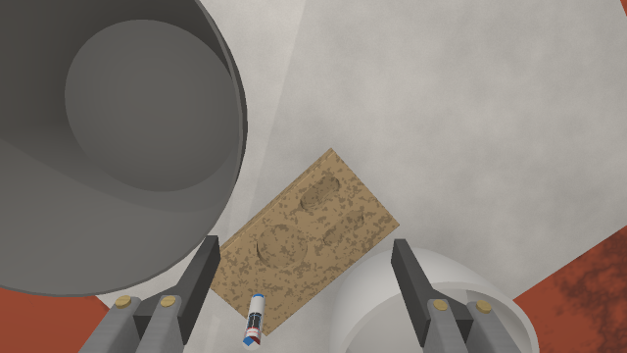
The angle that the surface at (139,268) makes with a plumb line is 4°.
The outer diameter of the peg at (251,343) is 1.0 cm.
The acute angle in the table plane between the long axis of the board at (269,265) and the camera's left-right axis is 42°.
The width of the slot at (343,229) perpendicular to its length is 1.4 cm.
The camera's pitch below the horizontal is 76°.
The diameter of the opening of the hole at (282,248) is 3.5 cm.
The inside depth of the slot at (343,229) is 0.7 cm.
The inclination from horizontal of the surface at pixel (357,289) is 82°.
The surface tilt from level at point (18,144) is 79°.
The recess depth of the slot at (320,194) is 1.6 cm.
